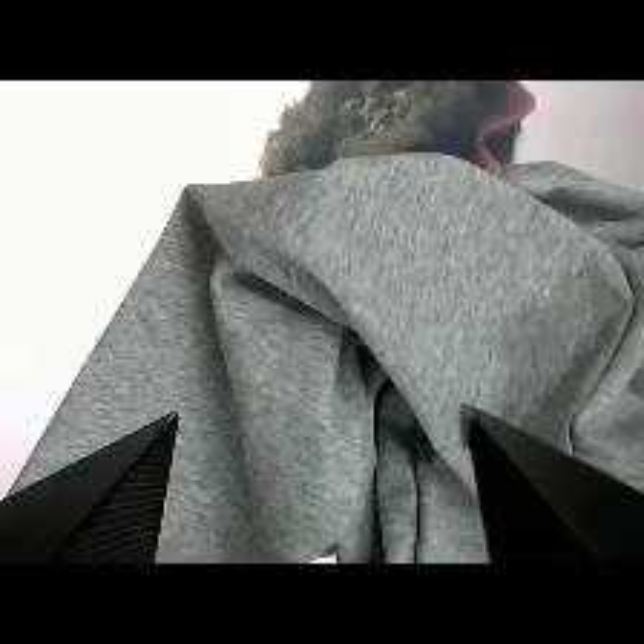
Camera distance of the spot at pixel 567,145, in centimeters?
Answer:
approximately 34 centimeters
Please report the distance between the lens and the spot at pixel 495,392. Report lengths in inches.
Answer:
approximately 13 inches
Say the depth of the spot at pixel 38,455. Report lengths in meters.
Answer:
approximately 0.32 meters
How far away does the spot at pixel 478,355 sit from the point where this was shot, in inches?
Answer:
approximately 12 inches
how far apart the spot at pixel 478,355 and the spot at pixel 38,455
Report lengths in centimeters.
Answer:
approximately 21 centimeters
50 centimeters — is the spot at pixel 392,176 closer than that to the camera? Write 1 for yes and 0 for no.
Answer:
1
